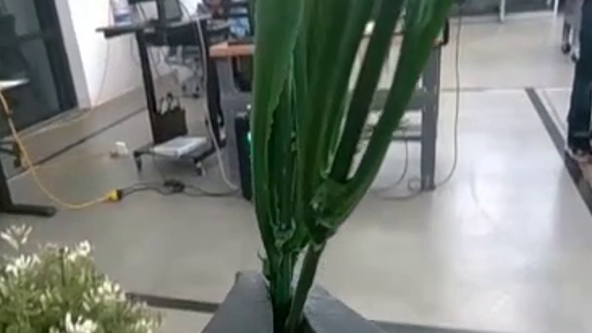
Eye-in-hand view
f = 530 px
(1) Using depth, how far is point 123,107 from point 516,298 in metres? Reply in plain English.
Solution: Between point 123,107 and point 516,298, the distance is 4.33 m.
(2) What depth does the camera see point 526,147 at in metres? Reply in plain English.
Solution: Point 526,147 appears at a camera distance of 3.51 m.
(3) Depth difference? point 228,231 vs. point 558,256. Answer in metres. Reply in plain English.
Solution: The depth offset of point 228,231 relative to point 558,256 is 0.36 m.
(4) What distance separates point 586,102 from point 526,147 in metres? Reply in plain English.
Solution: The actual distance between point 586,102 and point 526,147 is close to 0.41 m.
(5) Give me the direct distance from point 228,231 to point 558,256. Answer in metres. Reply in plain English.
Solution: Point 228,231 and point 558,256 are 1.49 m apart.
